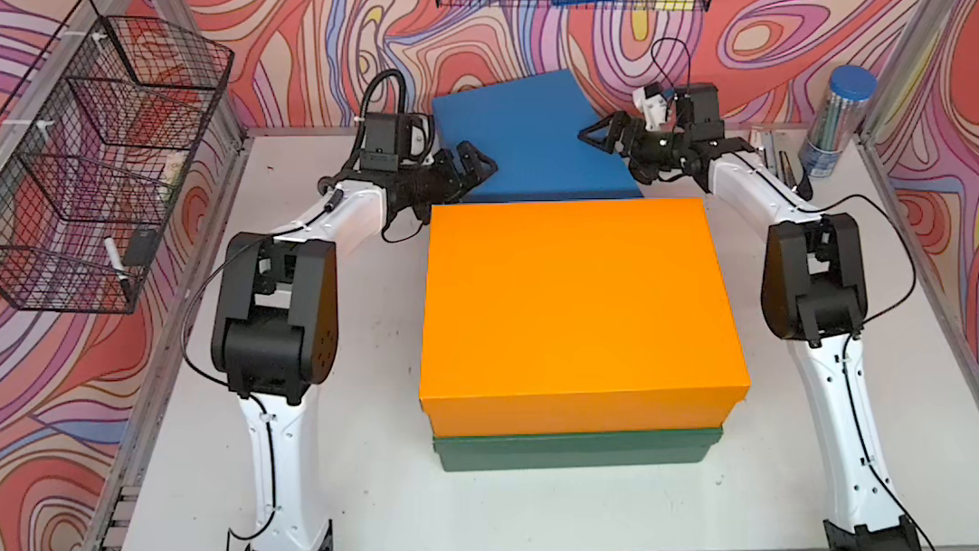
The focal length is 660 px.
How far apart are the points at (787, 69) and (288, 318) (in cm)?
95.9
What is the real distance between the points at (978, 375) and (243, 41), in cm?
126.1
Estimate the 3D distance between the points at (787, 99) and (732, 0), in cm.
25.7
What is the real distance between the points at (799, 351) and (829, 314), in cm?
5.0
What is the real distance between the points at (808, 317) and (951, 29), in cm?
63.7
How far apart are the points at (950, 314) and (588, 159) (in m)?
0.616
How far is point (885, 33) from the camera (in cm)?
111.6
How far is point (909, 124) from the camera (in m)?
1.150
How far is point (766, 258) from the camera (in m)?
0.718
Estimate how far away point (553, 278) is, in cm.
75.4
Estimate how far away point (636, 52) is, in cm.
115.1
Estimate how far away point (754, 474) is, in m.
0.845
